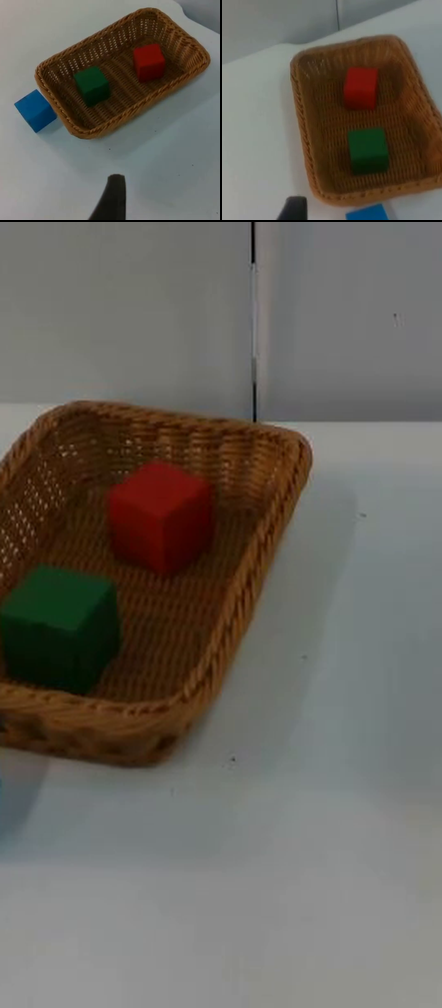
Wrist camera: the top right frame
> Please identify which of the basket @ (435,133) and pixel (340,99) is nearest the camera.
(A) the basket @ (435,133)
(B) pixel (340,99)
A
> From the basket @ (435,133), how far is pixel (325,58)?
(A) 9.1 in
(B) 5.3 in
A
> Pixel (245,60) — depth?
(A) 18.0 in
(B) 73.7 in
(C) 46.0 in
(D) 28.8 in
D
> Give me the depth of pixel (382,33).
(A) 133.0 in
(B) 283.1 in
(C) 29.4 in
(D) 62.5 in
C
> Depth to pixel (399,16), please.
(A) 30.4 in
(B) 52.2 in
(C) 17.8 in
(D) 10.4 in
A
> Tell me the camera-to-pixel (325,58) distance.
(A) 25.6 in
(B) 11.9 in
A
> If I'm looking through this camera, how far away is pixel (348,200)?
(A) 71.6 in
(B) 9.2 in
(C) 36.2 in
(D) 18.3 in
D
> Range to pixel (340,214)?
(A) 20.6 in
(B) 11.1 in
A
